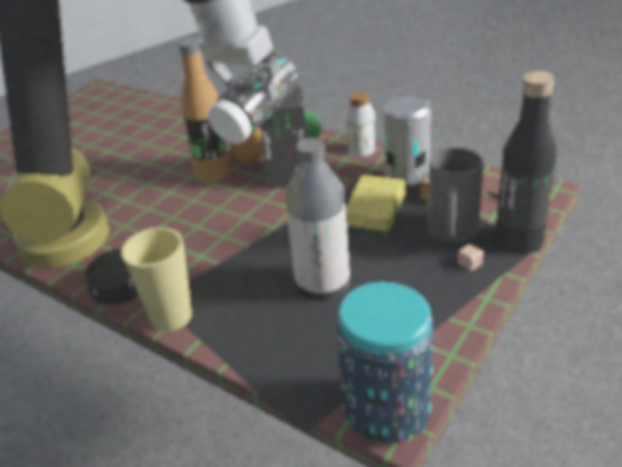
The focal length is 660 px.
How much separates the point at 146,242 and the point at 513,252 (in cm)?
46.7

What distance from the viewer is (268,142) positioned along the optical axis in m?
1.001

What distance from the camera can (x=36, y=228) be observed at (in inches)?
35.33

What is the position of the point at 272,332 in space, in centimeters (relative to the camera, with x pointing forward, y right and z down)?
(80.3, -4.8, 11.8)

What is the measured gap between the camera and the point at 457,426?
5.000 feet

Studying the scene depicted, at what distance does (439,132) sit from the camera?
2560mm

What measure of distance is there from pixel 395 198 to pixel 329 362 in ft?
0.960

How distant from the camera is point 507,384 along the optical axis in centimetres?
160.9

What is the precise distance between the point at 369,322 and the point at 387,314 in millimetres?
19

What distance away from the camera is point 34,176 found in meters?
0.860

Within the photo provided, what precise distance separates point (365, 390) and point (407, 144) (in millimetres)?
456

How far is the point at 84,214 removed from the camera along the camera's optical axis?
974mm

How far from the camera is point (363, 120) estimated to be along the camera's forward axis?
107.4 cm

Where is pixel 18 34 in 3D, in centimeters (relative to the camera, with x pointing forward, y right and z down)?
(74.9, -34.9, -23.8)
